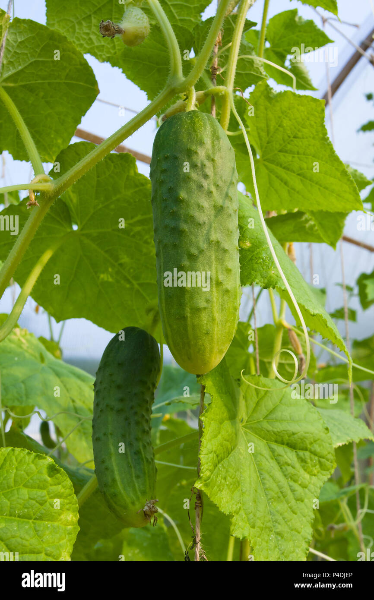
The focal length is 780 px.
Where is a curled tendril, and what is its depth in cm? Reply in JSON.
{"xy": [275, 260], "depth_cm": 39.1}
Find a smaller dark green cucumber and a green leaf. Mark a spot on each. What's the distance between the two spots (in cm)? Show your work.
Smaller dark green cucumber: pixel (126, 426), depth: about 41.3 cm
Green leaf: pixel (264, 466), depth: about 43.3 cm
Difference in the image plane: about 7.9 cm
Depth difference = 43.3 - 41.3 = 2.0 cm
Total distance = sqrt(difference in the image plane^2 + depth difference^2) = sqrt(7.9^2 + 2.0^2) = 8.1 cm
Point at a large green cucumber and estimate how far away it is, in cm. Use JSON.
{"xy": [195, 238], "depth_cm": 36.1}
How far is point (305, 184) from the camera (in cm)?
47.7
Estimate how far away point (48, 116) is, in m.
0.512
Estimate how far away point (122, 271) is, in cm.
53.1
